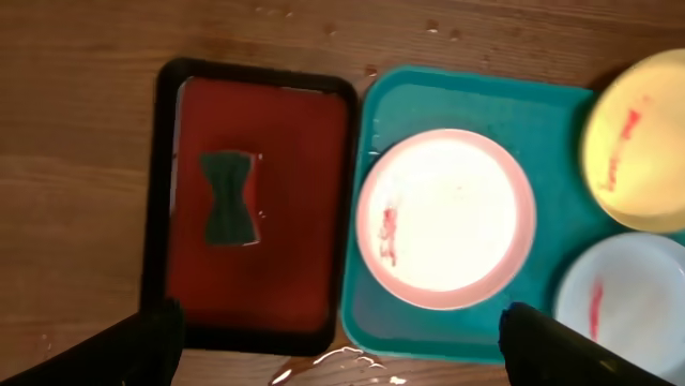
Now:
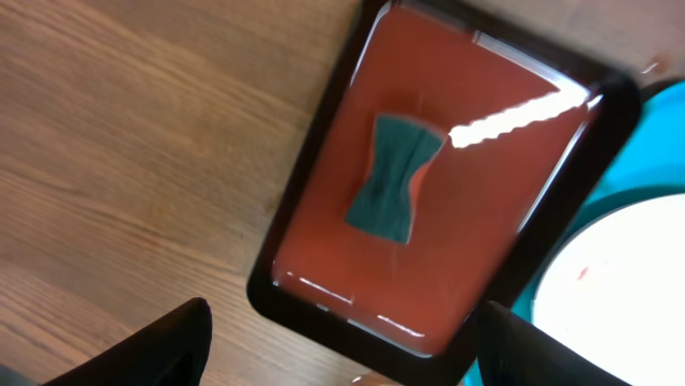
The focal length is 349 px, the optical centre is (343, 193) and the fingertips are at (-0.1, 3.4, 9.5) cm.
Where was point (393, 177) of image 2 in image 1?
[224, 196]
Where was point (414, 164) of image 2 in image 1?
[238, 181]
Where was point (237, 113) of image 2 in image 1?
[97, 191]
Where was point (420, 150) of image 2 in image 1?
[238, 171]
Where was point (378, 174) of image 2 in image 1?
[216, 198]
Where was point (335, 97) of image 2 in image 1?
[166, 153]
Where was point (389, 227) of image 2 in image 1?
[237, 235]
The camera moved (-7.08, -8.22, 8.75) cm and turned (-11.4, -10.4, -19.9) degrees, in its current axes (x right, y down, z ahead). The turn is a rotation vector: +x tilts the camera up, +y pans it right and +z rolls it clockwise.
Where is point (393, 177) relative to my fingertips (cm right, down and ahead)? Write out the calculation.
Match in image 1: (224, 196)
Lens distortion: small
With the camera's turn undone = (224, 196) rotated by (11.4, 10.4, 19.9) degrees = (306, 99)
Shift in x = 306 - 393 = -87 px
Pixels from centre = 306 - 343 = -37 px
Depth = (focal length · move right - pixels from centre · move ahead) / shift = (349 · (-7.08) - (-37) · 8.75) / (-87) = (-2470.92 - (-323.75)) / (-87) = -2147.17 / (-87) = 24.7 cm
Right of the camera = (x - centre x) · depth / focal length = (393 - 343) · 24.7 / 349 = 3.5 cm
Down from the camera = (y - centre y) · depth / focal length = (177 - 193) · 24.7 / 349 = -1.1 cm
Offset = (right, down, depth) - fingertips = (3.5, -1.1, 24.7) - (-0.1, 3.4, 9.5) = (3.6, -4.5, 15.2) cm
Would closing now pinch that exact spot? no
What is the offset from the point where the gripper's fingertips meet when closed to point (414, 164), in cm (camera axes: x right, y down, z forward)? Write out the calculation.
Match in image 1: (238, 181)
Lens distortion: small
With the camera's turn undone = (238, 181) rotated by (11.4, 10.4, 19.9) degrees = (323, 88)
Shift in x = 323 - 414 = -91 px
Pixels from centre = 323 - 343 = -20 px
Depth = (focal length · move right - pixels from centre · move ahead) / shift = (349 · (-7.08) - (-20) · 8.75) / (-91) = (-2470.92 - (-175)) / (-91) = -2295.92 / (-91) = 25.2 cm
Right of the camera = (x - centre x) · depth / focal length = (414 - 343) · 25.2 / 349 = 5.1 cm
Down from the camera = (y - centre y) · depth / focal length = (164 - 193) · 25.2 / 349 = -2.1 cm
Offset = (right, down, depth) - fingertips = (5.1, -2.1, 25.2) - (-0.1, 3.4, 9.5) = (5.2, -5.5, 15.7) cm
Would closing now pinch that exact spot? no
